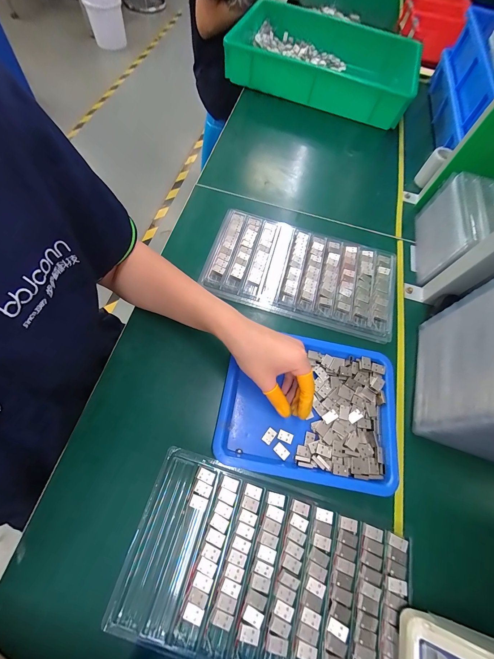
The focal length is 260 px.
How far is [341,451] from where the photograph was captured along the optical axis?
12.37 inches

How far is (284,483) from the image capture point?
30.8 cm

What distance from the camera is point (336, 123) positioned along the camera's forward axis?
27.04 inches

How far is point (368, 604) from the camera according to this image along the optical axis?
10.40 inches

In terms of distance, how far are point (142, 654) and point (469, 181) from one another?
72.5 centimetres

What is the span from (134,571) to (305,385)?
10.23 inches

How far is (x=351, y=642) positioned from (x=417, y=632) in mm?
62

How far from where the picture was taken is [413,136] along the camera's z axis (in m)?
0.75

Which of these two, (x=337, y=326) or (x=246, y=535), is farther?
(x=337, y=326)

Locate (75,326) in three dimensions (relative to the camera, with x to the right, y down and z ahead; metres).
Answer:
(-0.169, -0.002, 0.255)

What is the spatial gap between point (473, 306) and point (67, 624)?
71.1cm

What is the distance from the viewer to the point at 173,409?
1.200ft

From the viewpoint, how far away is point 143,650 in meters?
0.23

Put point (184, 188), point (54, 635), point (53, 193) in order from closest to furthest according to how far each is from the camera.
point (53, 193)
point (54, 635)
point (184, 188)

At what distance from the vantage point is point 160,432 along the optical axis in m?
0.35

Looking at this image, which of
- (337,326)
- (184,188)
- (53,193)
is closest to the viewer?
(53,193)

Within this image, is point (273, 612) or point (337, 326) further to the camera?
point (337, 326)

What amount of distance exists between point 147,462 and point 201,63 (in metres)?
1.27

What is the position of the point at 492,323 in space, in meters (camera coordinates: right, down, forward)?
(0.442, -0.010, 0.486)

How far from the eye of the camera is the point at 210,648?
0.24 meters

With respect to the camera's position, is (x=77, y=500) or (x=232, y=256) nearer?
(x=77, y=500)

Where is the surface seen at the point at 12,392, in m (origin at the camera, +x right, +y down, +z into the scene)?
(-0.182, 0.049, 0.199)

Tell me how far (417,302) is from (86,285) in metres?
0.47
